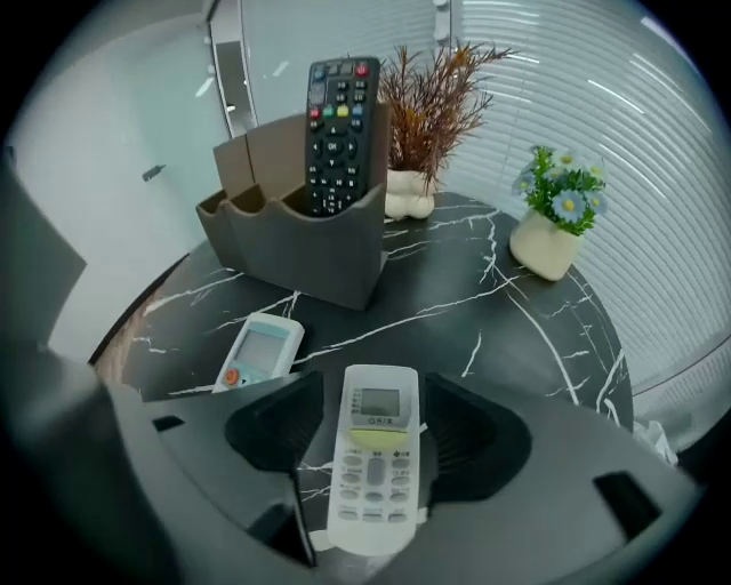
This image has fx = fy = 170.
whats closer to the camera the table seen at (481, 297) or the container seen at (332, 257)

the container

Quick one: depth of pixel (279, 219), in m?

0.127 m

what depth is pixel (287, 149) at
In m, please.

0.128 m

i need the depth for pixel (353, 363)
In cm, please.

13.3 cm

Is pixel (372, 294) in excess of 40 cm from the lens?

no

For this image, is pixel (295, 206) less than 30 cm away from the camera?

yes

